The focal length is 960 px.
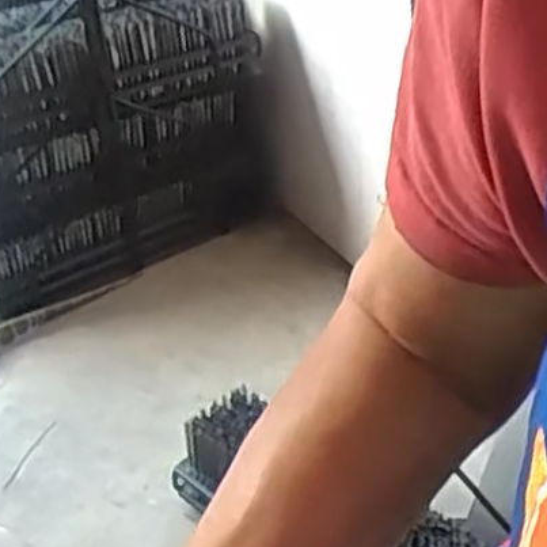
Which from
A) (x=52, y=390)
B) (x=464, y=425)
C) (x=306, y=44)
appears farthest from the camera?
(x=306, y=44)

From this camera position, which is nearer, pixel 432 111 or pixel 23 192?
pixel 432 111

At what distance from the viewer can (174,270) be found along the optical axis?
186.2 cm

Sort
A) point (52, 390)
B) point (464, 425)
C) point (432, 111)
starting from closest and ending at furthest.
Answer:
1. point (432, 111)
2. point (464, 425)
3. point (52, 390)

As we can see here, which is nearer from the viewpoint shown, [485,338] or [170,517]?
[485,338]

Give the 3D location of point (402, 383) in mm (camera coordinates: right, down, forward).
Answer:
(50, 43, 374)

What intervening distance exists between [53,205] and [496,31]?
5.144ft

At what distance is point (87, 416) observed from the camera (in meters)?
1.549

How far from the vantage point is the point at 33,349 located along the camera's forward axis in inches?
66.28

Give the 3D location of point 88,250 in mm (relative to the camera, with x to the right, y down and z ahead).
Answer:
(-349, -43, 1822)

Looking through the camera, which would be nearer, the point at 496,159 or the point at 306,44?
the point at 496,159

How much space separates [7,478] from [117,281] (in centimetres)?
51.7

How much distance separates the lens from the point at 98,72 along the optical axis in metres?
1.723

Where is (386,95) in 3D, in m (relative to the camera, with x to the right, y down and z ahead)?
(0.201, -0.316, 1.742)

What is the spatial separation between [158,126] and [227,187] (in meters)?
0.207

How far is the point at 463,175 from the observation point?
30.6cm

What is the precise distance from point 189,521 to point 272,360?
15.94 inches

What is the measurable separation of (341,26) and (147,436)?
817mm

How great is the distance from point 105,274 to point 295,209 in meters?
0.402

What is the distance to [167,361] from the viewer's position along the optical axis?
1.669 meters

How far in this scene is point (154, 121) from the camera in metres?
1.805

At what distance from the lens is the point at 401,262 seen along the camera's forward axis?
34.9 centimetres

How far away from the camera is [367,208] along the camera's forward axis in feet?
5.535
